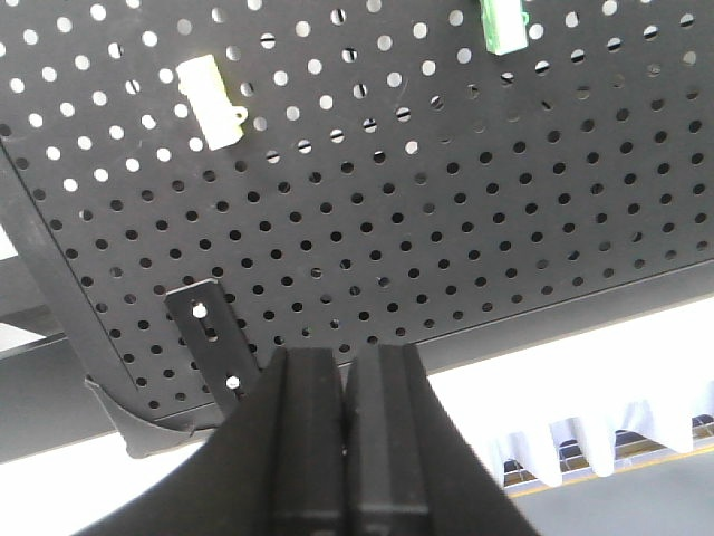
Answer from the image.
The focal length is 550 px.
From the look of it, the surface at (366,39) is 24.1 cm from the camera.
The segment joining the surface at (489,354) and the surface at (567,274) has a length of 6.1 cm.
The estimated depth of the surface at (300,472) from the camera is 7.6 cm.
The Euclidean distance from the surface at (234,137) to the surface at (366,39) measures 7.2 cm.
The depth of the surface at (567,274) is 28.7 cm.
